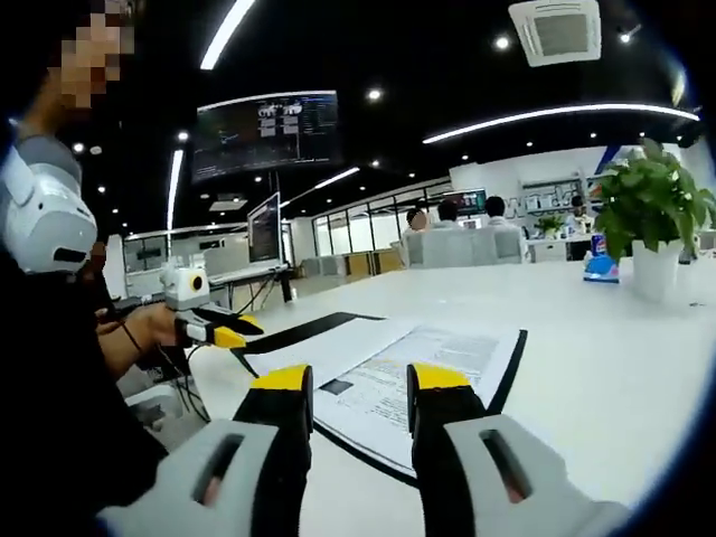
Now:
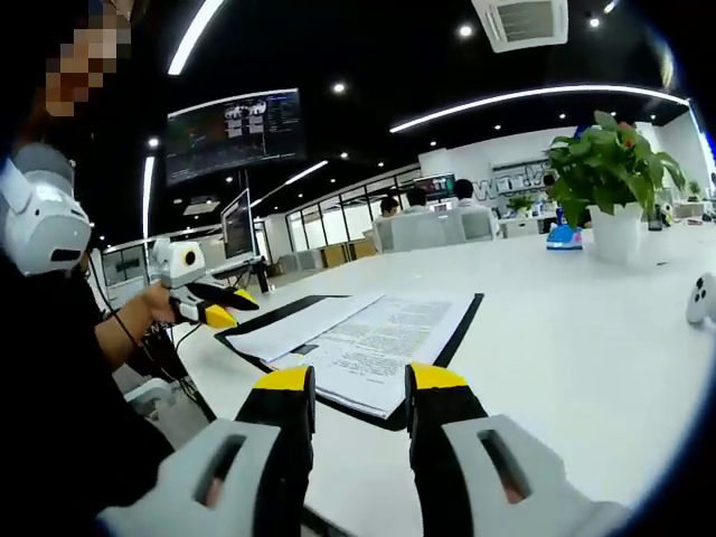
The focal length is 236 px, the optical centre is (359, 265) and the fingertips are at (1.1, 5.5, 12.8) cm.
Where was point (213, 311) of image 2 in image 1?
[221, 331]
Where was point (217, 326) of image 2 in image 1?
[225, 345]
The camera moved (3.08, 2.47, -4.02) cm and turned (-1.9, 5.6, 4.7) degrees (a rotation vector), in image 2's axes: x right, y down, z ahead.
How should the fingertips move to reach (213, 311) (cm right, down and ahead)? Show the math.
In image 1: (221, 331)
Lens distortion: too large to triangulate
Depth by eye ≈ 26.8 cm
Right of the camera ≈ -19.6 cm
Down from the camera ≈ 6.2 cm
Offset = (right, down, depth) − fingertips = (-19.6, 6.2, 26.8) − (1.1, 5.5, 12.8) = (-20.7, 0.7, 14.0) cm
Is that point where the fingertips would close? no
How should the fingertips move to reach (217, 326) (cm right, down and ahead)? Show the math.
In image 1: (225, 345)
Lens distortion: too large to triangulate
Depth by eye ≈ 27.0 cm
Right of the camera ≈ -19.2 cm
Down from the camera ≈ 8.3 cm
Offset = (right, down, depth) − fingertips = (-19.2, 8.3, 27.0) − (1.1, 5.5, 12.8) = (-20.3, 2.8, 14.2) cm
Is that point where the fingertips would close? no
